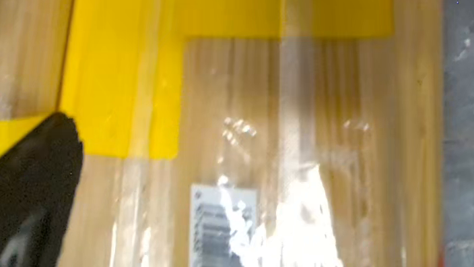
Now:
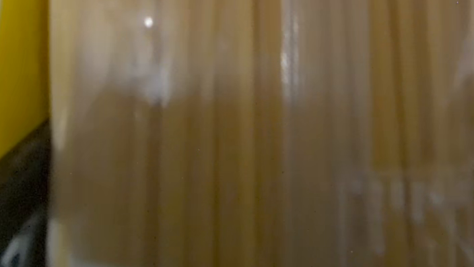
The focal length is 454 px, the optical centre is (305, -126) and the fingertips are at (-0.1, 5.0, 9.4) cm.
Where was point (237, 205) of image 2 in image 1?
[260, 160]
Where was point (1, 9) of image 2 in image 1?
[162, 74]
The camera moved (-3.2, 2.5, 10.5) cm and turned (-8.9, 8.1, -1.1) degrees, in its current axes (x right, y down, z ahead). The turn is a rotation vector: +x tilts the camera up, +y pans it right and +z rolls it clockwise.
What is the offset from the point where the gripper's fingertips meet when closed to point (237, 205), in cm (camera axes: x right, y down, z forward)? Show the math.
In image 1: (260, 160)
Lens distortion: small, but non-square pixels can throw off triangulation
Depth by eye ≈ 6.6 cm
Right of the camera ≈ -1.0 cm
Down from the camera ≈ 4.5 cm
From the fingertips = (right, down, depth) - fingertips = (-1.0, 4.5, 6.6) - (-0.1, 5.0, 9.4) = (-0.9, -0.5, -2.8) cm
Is that point where the fingertips would close? maybe
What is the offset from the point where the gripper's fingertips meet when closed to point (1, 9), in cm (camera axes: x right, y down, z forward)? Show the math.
In image 1: (162, 74)
Lens distortion: small
Corrected for the turn = (162, 74) rotated by (8.9, -8.1, 1.1) degrees = (95, 0)
Disparity in x = 95 - 1 = 94 px
Pixels from centre = 95 - 305 = -210 px
Depth = (focal length * move right - pixels from centre * move ahead) / disparity = (454 * (-3.2) - (-210) * 10.5) / 94 = (-1452.8 - (-2205)) / 94 = 752.2 / 94 = 8.0 cm
Right of the camera ≈ -5.3 cm
Down from the camera ≈ 2.2 cm
From the fingertips = (right, down, depth) - fingertips = (-5.3, 2.2, 8.0) - (-0.1, 5.0, 9.4) = (-5.2, -2.8, -1.4) cm
Is that point where the fingertips would close? no
